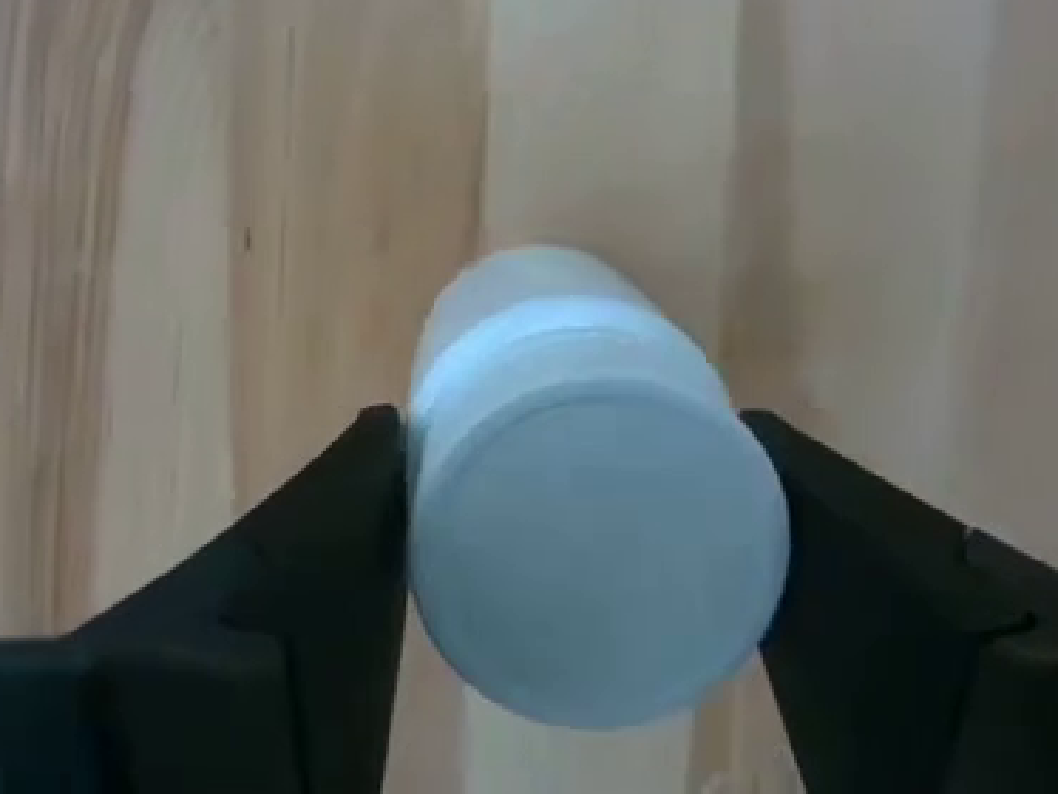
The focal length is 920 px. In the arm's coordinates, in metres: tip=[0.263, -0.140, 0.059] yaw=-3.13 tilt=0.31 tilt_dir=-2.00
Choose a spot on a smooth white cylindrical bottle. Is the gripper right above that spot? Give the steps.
Smooth white cylindrical bottle: at (591, 509)
Where the gripper would land: (571, 452)
Offset right in the image ≈ -0.004 m
Offset up in the image ≈ 0.001 m
Image right, in the arm's axes = (cos(yaw), sin(yaw)) = (cos(-3.13), sin(-3.13)) = (-1.000, -0.012)
Image up, in the arm's axes = (-sin(yaw), cos(yaw)) = (0.012, -1.000)
Move = offset right × image right + offset up × image up = -0.004 × (-1.000, -0.012) + 0.001 × (0.012, -1.000) = (0.004, -0.001) m
Target = tip + move = (0.263, -0.140) + (0.004, -0.001) = (0.267, -0.141) m
Length of the move = √(0.004² + (-0.001)²) = 0.004 m
Lined up (within 0.02 m)? 0.004 < 0.02, so yes
